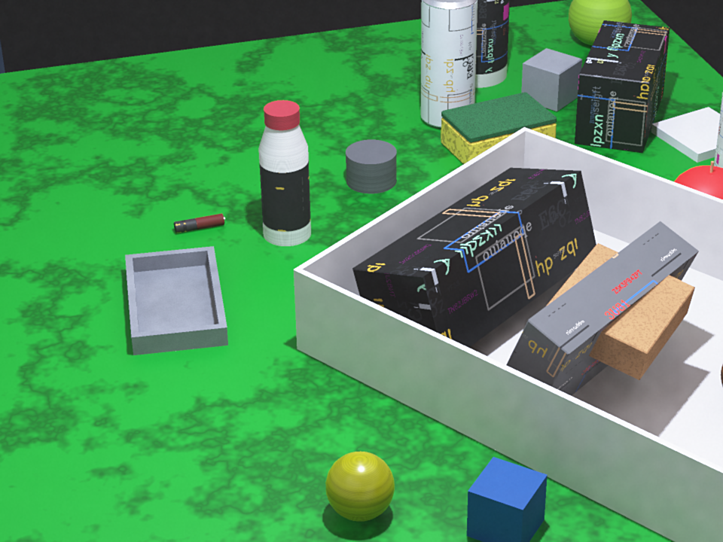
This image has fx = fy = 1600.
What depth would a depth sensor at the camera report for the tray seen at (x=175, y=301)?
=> ~4.3 feet
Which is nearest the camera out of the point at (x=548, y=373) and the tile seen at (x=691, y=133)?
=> the point at (x=548, y=373)
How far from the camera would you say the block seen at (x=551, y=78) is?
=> ~5.2 feet
